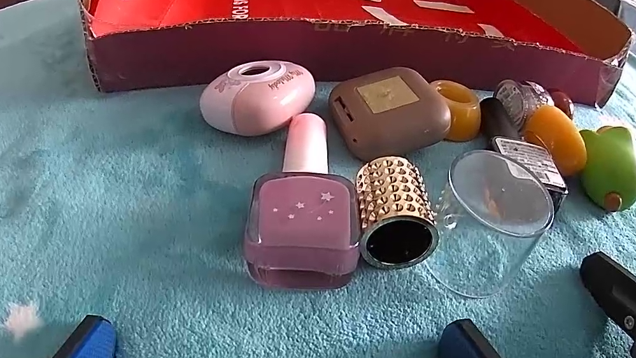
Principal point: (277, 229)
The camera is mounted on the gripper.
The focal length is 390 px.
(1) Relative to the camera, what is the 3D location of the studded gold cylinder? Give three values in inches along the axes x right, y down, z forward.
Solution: (1.5, 0.0, 4.5)
